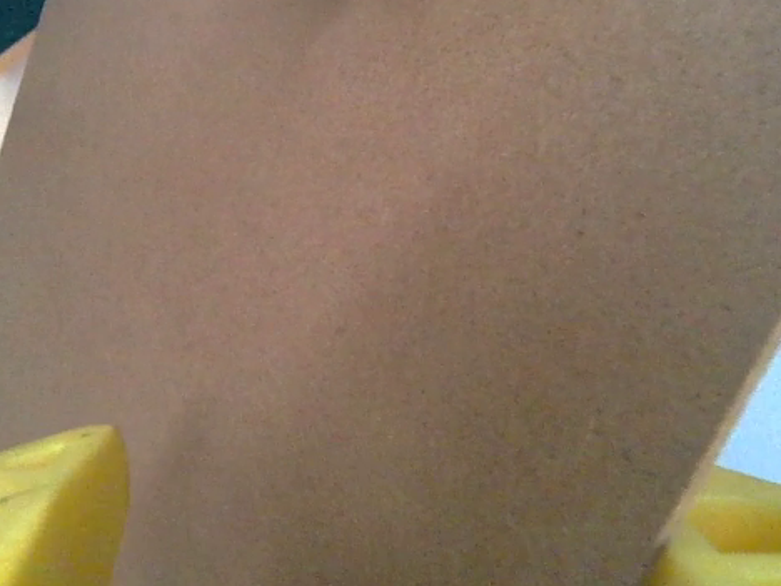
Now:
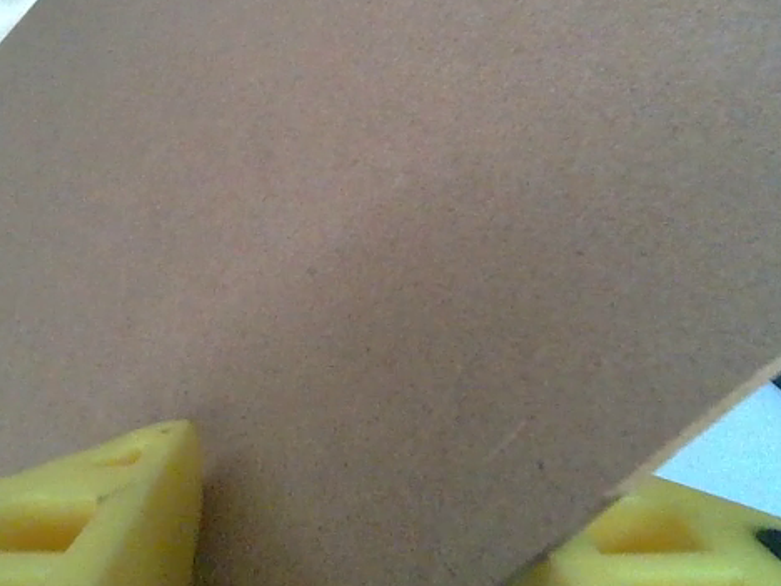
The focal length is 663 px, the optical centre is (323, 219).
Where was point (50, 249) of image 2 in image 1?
hidden
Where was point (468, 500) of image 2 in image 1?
moved
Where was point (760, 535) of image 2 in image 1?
on the gripper
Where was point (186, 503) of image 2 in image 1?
on the gripper
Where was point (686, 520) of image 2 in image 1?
on the gripper
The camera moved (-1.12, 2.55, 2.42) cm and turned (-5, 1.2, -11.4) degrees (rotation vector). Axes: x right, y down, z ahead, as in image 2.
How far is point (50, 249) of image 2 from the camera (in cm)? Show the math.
Same point in image 1: hidden, so can't triangulate
Depth ≈ 18.3 cm
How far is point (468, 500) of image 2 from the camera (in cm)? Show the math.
Same point in image 1: it moved, so can't triangulate
Depth ≈ 7.4 cm
